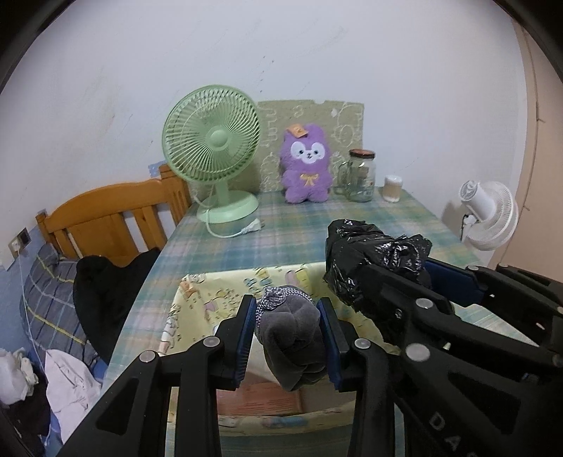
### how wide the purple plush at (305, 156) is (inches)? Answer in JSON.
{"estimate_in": 5.1}

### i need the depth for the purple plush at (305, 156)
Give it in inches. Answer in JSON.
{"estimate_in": 20.9}

